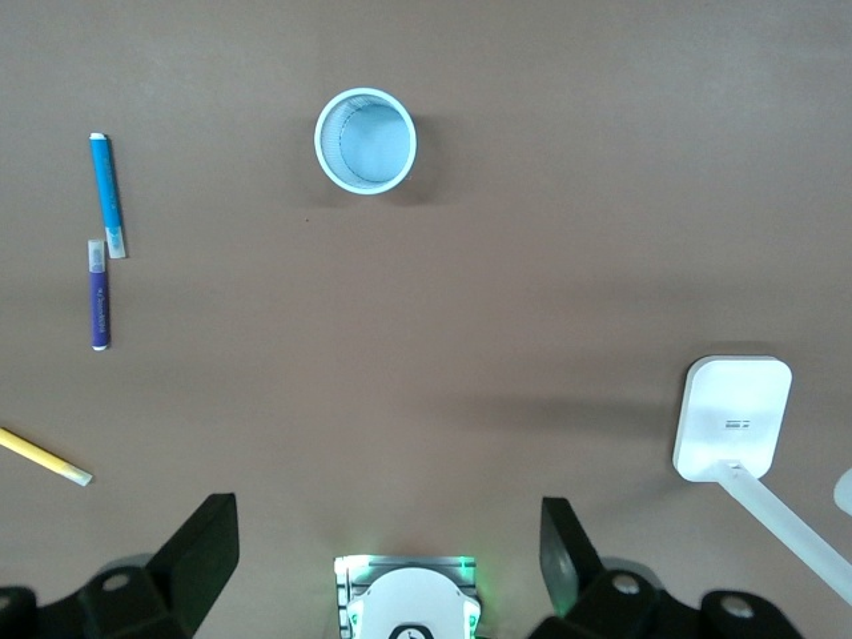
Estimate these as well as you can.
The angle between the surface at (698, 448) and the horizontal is 2°.
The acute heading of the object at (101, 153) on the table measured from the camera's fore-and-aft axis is 1°.
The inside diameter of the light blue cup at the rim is 8.1 cm.
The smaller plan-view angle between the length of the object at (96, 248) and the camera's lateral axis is 82°.
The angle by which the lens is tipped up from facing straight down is 18°.
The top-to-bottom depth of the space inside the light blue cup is 9.4 cm.
